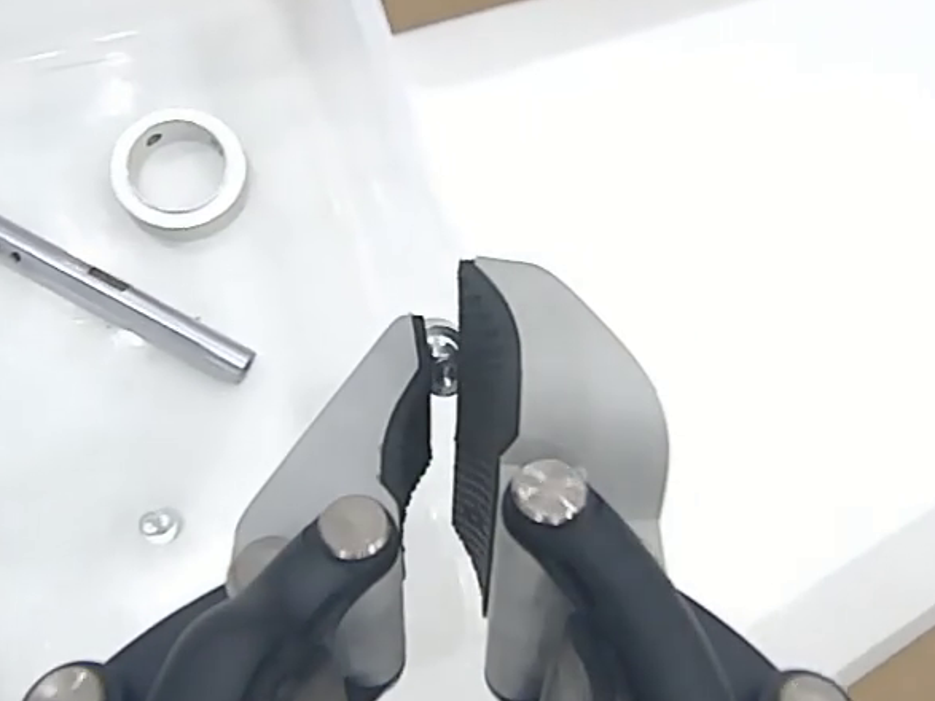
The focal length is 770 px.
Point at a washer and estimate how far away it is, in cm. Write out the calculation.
Pixel: (176, 121)
Opposite edges: (110, 173), (247, 173)
Size in the image = 247 - 110 = 137 px
Real size ≈ 5.0 cm
Depth = focal length × real size / size in the image = 770 × 5.0 / 137 = 28.1 cm
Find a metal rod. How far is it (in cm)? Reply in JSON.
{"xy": [97, 292], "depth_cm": 28.5}
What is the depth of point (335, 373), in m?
0.297
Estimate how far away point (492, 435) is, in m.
0.108
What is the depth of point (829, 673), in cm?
29.8
